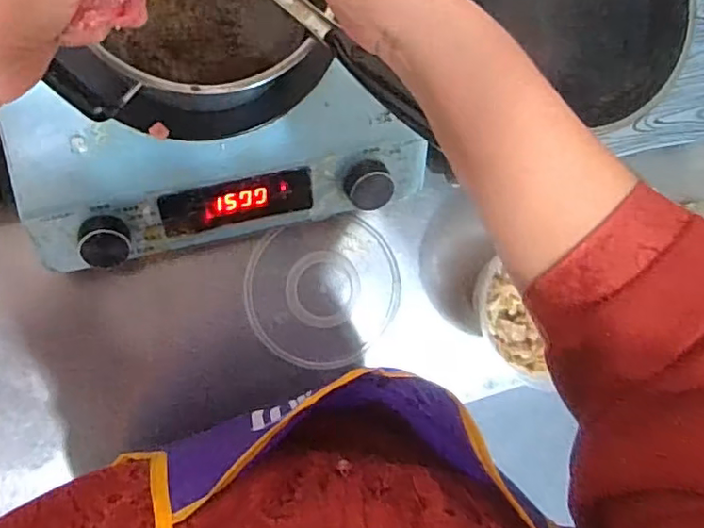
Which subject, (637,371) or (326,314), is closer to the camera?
(637,371)

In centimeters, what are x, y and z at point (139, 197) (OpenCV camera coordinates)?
(-16.6, -5.2, 44.6)

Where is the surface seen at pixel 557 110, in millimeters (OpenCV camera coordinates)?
(85, -65, 256)

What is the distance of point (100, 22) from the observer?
10.08 inches

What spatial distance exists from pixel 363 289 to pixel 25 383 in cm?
31.6

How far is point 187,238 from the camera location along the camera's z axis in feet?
1.581

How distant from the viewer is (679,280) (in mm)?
263

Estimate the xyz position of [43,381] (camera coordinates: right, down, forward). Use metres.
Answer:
(-0.273, 0.104, 0.507)

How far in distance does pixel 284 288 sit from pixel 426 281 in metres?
0.144

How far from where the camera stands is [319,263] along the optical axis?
1.819 ft

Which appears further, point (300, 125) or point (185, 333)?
point (185, 333)

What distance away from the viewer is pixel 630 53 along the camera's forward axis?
550mm

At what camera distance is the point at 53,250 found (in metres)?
0.445

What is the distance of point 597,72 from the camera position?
0.540m

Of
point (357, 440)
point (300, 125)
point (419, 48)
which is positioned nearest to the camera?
point (419, 48)

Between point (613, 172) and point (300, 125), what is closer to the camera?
point (613, 172)

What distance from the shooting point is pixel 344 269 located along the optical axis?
0.563m

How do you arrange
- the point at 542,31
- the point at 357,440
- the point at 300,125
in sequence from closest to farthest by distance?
the point at 357,440
the point at 300,125
the point at 542,31

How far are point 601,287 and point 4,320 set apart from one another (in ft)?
1.565

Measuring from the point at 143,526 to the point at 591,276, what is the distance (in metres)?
0.229

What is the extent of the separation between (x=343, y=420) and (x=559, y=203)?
0.234 metres

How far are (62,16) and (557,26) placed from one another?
437 mm

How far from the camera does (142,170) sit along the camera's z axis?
17.45 inches
